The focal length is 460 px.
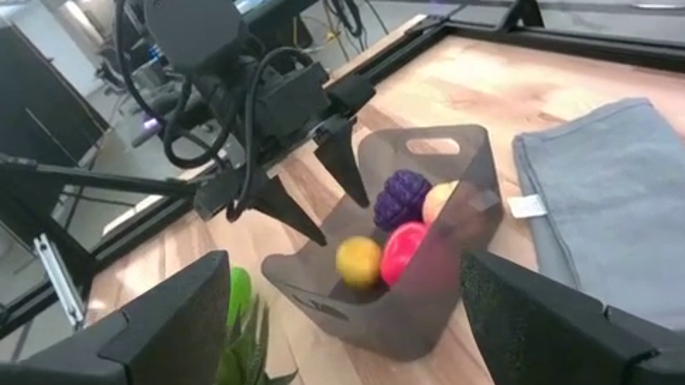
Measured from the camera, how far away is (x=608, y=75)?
1.650 ft

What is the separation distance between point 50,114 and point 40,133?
0.278 m

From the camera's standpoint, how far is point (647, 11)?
7.189 ft

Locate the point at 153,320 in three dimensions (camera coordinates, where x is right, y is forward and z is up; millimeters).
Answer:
(-29, 68, -20)

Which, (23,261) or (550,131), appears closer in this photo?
(550,131)

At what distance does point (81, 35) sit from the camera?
4.353 m

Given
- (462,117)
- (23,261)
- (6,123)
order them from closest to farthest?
(462,117) → (23,261) → (6,123)

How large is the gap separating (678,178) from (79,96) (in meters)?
5.247

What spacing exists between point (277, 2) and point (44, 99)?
402.8 centimetres

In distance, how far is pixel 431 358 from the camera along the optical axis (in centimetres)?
34.3

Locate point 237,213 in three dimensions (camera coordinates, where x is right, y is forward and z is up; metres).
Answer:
(-0.083, 0.358, -0.017)

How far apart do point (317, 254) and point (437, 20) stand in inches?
22.04

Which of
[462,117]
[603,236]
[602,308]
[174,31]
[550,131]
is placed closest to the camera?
[602,308]

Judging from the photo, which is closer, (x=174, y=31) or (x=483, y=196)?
(x=174, y=31)

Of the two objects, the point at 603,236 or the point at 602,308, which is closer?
the point at 602,308

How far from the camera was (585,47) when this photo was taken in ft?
1.781

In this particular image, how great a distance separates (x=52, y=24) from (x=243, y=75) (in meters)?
5.024

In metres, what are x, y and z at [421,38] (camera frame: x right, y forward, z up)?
(0.132, 0.785, 0.260)

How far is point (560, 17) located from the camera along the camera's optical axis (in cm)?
252.2

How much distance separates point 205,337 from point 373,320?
0.783 feet

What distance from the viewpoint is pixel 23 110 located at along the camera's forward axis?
3.808 meters

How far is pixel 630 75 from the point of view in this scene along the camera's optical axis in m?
0.485

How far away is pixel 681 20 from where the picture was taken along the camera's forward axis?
6.610ft
